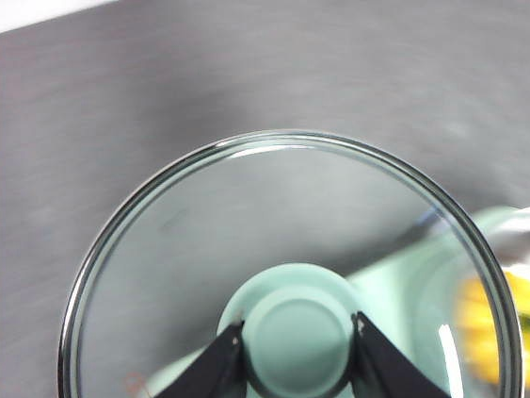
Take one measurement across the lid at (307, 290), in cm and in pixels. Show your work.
True size: about 15.4 cm
Edges: (72, 290), (507, 290)
Size in pixels = 507 - 72 = 435 px
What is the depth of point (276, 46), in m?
0.459
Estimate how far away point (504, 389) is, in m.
0.146
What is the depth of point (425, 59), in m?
0.476
